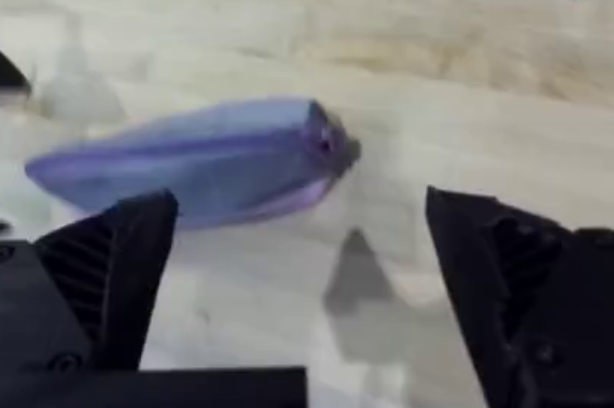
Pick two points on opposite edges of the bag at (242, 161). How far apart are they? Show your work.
Actual size ≈ 20.5 cm
Opposite edges: (65, 200), (347, 138)
Apparent size = √((347 - 65)² + (200 - 138)²) = 289 px
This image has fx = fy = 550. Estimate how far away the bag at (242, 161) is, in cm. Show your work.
Depth = focal length × actual size / apparent size = 550 × 20.5 / 289 = 39.0 cm
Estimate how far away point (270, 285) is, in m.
0.40
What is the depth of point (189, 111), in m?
0.45
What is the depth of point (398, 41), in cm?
41.3
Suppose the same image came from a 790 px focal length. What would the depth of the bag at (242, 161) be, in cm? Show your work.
Depth = focal length × actual size / apparent size = 790 × 20.5 / 289 = 56.0 cm
